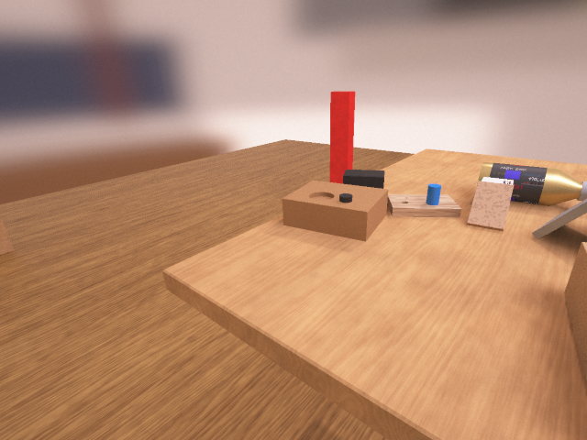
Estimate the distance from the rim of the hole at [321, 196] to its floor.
~7 millimetres
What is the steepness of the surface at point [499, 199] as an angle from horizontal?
~45 deg
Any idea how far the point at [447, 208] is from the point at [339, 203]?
~174 millimetres
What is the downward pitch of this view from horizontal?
~23 deg
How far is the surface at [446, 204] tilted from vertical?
~88 deg
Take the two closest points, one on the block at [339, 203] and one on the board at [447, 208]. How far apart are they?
~8 millimetres
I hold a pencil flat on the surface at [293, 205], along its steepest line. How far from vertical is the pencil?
~1 deg
